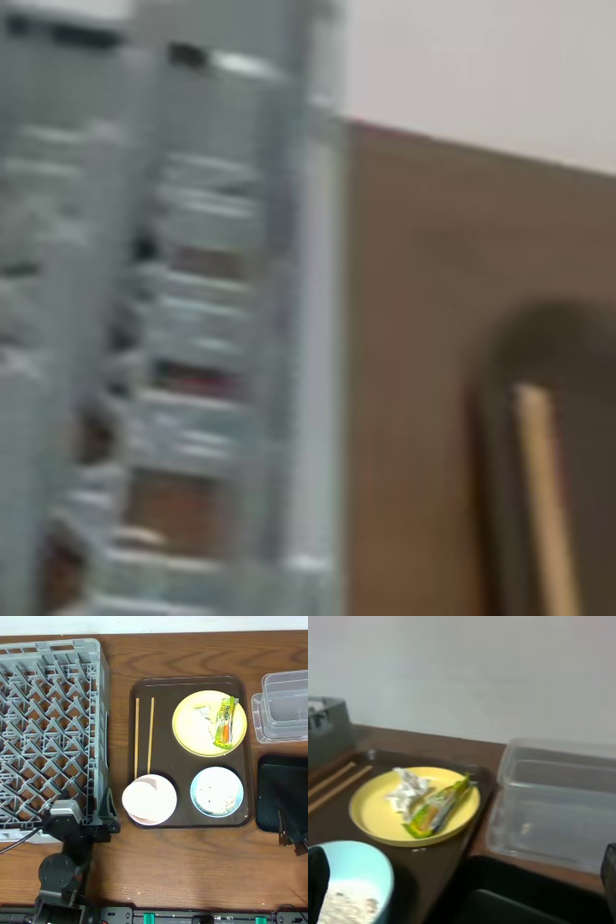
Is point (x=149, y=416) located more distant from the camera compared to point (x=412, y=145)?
No.
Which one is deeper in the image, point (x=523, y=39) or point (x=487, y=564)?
point (x=523, y=39)
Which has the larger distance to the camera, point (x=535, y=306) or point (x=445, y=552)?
point (x=535, y=306)
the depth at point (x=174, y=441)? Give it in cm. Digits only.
36.9
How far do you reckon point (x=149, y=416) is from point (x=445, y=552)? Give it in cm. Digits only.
9.1
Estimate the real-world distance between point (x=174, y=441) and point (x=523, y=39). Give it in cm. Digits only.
30.2
